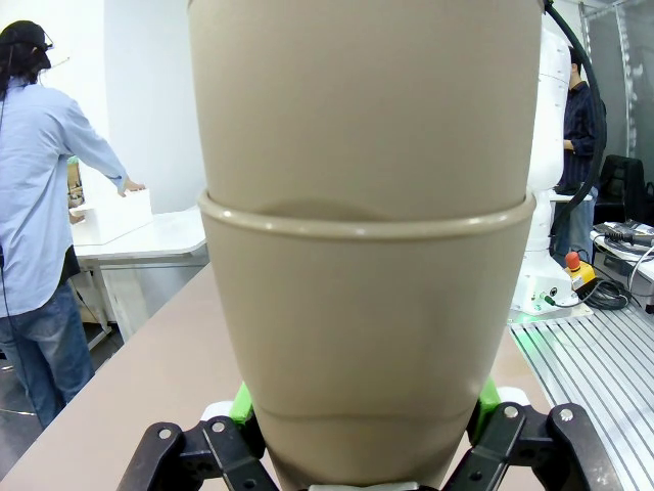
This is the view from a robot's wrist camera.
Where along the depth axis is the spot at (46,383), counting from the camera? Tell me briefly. Roughly 0.889 m from the viewpoint.
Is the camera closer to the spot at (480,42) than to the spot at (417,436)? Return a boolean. True
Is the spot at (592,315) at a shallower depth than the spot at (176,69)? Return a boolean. True
